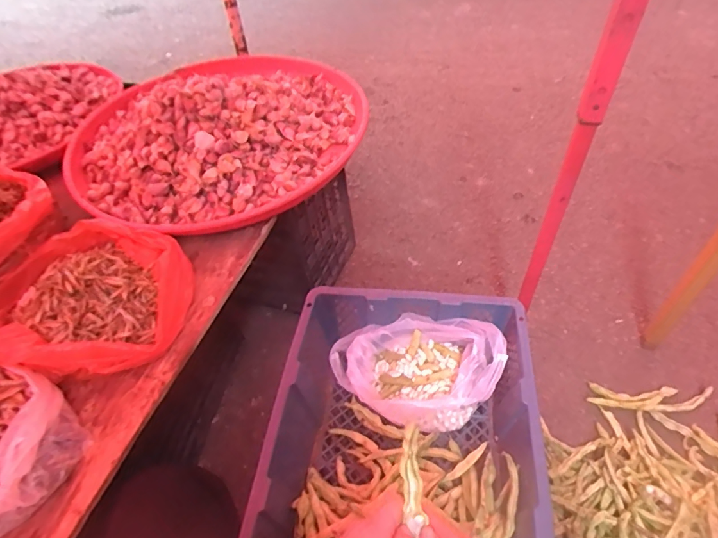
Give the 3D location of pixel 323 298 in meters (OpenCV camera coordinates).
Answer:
(-0.060, 0.051, 0.785)

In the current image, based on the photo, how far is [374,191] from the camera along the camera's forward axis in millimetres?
1547

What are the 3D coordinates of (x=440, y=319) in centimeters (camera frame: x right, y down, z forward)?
(13.8, 8.4, 74.1)

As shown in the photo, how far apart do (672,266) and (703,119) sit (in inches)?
33.05

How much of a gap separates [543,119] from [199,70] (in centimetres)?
126.2

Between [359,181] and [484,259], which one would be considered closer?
[484,259]

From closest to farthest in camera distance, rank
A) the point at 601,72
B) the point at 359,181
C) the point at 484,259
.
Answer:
the point at 601,72 → the point at 484,259 → the point at 359,181

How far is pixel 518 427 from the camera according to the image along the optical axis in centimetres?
61.9

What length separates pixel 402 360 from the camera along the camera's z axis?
30.16 inches

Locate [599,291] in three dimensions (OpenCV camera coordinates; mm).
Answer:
(666, 63, 1196)

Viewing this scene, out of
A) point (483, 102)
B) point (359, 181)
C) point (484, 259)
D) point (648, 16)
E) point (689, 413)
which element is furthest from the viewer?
point (648, 16)

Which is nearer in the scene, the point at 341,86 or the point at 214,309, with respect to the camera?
the point at 214,309

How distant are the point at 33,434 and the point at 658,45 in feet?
8.533

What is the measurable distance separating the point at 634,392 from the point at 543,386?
203 millimetres

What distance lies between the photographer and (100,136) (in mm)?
994

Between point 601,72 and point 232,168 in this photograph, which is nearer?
point 601,72

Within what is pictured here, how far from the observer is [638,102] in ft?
5.561

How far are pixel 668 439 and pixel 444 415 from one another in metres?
0.569

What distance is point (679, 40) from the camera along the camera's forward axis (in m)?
2.023

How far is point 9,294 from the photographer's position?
73.1cm

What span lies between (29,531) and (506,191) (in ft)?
4.601

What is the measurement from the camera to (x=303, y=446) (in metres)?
0.721

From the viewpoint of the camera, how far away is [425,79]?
2.007 m
